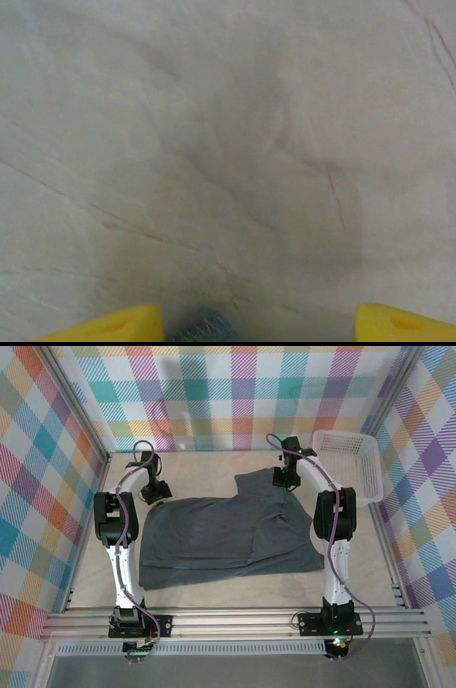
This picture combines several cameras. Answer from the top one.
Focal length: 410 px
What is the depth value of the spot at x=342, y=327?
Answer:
The spot at x=342, y=327 sits about 10.7 centimetres away.
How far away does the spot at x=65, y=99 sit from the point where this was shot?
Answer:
The spot at x=65, y=99 sits about 9.2 centimetres away.
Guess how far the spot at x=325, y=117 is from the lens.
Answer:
9.4 centimetres from the camera.
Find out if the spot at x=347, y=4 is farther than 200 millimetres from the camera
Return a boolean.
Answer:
false
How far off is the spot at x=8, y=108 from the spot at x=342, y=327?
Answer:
Looks like 9.8 centimetres.
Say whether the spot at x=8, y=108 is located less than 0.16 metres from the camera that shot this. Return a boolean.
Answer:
true
